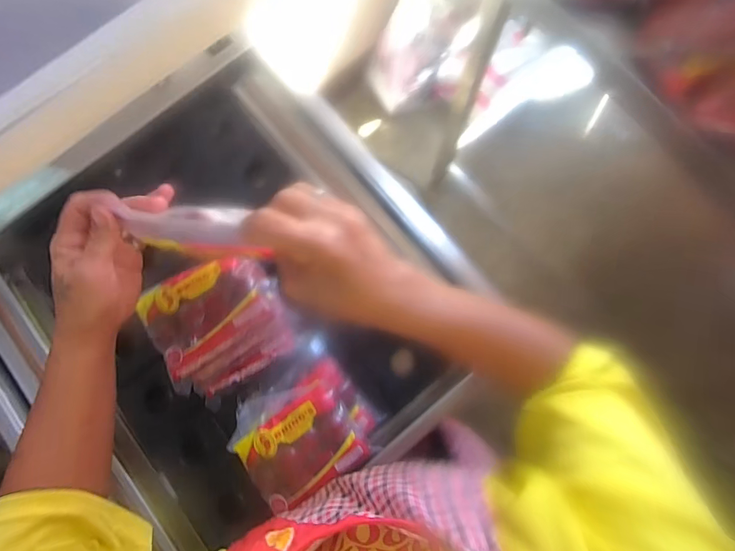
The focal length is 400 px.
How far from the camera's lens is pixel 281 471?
0.45m

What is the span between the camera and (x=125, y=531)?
1.134 ft

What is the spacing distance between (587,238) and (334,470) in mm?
1081

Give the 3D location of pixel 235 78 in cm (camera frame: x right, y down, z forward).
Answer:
(-18.8, -28.0, 56.9)

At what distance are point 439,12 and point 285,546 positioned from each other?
125.3 cm

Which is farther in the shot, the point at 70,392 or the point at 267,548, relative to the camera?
the point at 70,392

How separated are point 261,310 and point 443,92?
3.370ft

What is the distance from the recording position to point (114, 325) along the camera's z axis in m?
0.35

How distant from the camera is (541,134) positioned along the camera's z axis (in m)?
1.33

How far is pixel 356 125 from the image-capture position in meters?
1.42

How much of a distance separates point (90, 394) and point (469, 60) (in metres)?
0.83

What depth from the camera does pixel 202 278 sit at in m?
0.46

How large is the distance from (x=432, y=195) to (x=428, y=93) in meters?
0.32

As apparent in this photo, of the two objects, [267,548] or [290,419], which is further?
[290,419]

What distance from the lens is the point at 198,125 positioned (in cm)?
58.9

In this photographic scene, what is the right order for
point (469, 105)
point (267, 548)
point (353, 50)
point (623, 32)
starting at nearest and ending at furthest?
point (267, 548), point (623, 32), point (469, 105), point (353, 50)

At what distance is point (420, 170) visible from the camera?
4.505 feet

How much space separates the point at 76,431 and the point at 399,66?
1252mm

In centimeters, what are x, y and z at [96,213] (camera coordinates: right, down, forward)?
(-20.4, -4.6, 30.1)

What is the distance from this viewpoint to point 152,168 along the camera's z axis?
0.60 m

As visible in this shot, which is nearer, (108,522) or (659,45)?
(108,522)

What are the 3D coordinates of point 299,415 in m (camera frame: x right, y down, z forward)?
(-0.078, 0.158, 0.453)

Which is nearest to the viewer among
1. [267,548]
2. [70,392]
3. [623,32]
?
[267,548]
